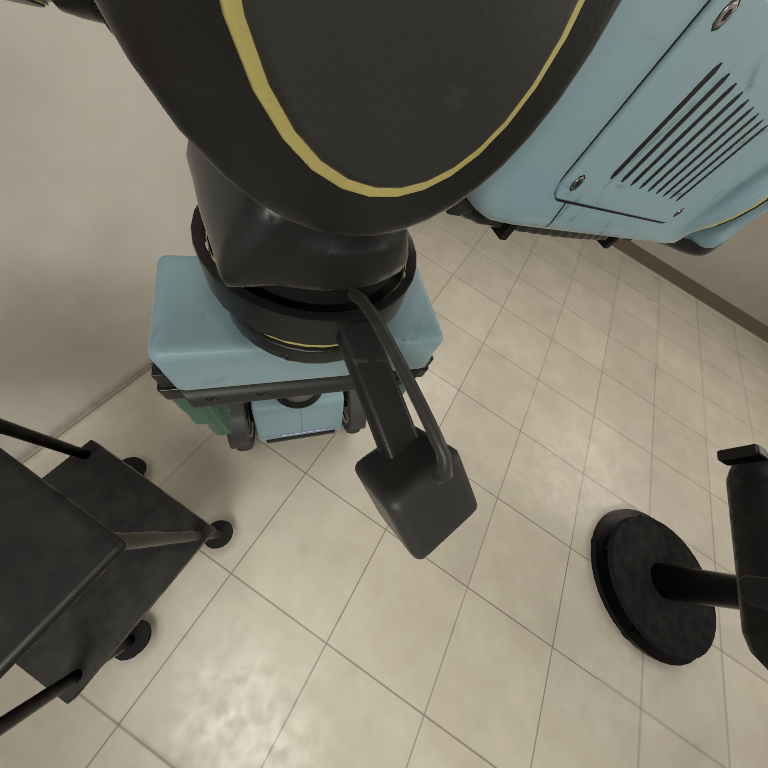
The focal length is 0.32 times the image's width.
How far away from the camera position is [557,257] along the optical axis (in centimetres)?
273.4

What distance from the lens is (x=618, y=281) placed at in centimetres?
282.4

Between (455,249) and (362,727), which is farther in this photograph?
(455,249)

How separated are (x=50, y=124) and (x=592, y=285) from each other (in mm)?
3406

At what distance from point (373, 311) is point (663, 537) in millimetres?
2301

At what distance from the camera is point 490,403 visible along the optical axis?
5.834 feet

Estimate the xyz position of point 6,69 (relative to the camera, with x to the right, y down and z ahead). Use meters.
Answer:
(-0.789, -0.657, 0.597)

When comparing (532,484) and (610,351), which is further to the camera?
(610,351)

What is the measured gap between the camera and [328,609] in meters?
1.135

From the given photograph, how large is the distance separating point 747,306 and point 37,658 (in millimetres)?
5703

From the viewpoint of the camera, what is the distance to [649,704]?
1271 mm

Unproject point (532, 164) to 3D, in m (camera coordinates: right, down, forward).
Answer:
(0.036, -0.053, 0.069)

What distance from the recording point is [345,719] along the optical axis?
1012 mm

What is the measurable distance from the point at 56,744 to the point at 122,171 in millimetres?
1707

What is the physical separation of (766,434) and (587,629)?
8.225 feet

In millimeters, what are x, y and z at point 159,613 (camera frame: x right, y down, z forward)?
(-795, 812, 1012)

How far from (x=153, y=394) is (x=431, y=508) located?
164.7 cm

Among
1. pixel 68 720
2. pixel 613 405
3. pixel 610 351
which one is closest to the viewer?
pixel 68 720

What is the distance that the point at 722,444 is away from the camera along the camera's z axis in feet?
7.061

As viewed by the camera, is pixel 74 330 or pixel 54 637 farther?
pixel 74 330

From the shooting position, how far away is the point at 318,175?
44 mm

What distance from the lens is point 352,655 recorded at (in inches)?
43.00

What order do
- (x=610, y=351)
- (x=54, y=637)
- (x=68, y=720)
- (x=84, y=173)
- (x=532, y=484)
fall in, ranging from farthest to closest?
(x=610, y=351)
(x=532, y=484)
(x=68, y=720)
(x=84, y=173)
(x=54, y=637)
